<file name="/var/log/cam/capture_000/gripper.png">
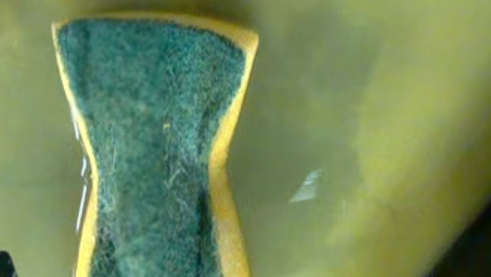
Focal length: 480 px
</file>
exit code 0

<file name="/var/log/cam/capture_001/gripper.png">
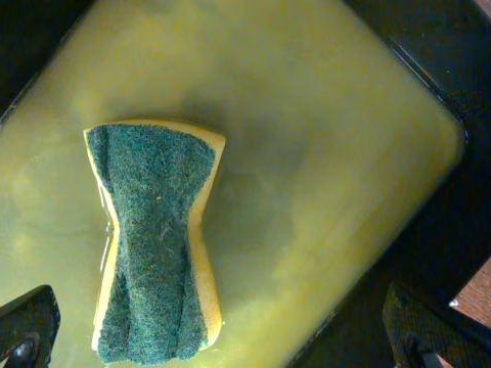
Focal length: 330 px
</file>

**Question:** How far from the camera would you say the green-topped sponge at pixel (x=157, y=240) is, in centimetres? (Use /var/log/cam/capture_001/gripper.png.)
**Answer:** 12.0 centimeters.

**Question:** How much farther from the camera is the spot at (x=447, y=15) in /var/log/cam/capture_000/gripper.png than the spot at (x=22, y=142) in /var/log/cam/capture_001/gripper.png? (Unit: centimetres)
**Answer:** 2.1 centimeters.

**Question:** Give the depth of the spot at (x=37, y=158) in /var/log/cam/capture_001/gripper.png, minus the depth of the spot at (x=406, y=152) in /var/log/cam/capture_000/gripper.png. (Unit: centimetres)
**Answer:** -2.8 centimeters.

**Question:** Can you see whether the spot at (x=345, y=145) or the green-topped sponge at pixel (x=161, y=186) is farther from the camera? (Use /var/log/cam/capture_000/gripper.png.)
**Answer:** The spot at (x=345, y=145).

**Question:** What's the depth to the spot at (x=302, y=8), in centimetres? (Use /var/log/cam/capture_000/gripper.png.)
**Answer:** 14.5 centimeters.

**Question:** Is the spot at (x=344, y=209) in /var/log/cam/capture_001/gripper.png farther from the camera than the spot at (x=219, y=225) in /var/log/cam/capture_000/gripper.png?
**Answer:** Yes.

